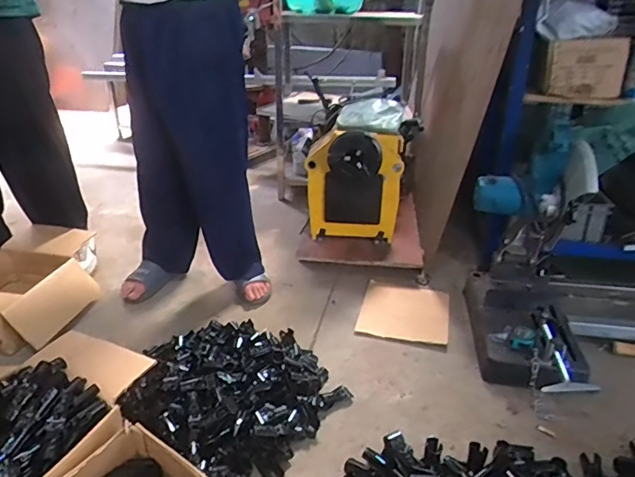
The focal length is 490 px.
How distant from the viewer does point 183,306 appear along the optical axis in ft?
4.99

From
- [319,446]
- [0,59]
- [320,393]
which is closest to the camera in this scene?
[319,446]

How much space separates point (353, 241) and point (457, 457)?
33.41 inches

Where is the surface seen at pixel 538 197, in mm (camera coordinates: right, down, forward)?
(646, -119, 1446)

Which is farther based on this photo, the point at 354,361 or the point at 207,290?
the point at 207,290

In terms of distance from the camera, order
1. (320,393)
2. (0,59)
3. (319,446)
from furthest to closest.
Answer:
(0,59) > (320,393) > (319,446)

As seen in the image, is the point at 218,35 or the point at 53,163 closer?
the point at 218,35

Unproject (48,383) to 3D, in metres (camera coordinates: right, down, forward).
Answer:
(-0.519, 0.280, 0.952)

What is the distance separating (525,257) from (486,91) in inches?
24.91

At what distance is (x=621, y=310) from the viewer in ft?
5.81

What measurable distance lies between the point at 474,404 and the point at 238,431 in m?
0.58

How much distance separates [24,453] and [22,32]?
1232 mm

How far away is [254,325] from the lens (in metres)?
1.40

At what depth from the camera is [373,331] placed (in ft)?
4.58

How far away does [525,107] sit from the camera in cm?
187.9

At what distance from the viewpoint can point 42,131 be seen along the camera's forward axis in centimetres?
156.5

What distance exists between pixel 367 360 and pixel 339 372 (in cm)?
8.6

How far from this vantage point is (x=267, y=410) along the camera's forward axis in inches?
41.90

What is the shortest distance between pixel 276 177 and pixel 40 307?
4.360 ft

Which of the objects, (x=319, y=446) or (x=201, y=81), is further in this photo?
(x=201, y=81)

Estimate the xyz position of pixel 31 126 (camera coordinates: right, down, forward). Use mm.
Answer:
(-904, -355, 1560)

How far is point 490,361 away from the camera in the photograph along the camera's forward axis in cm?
126.6

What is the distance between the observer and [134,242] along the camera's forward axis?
187.5 centimetres
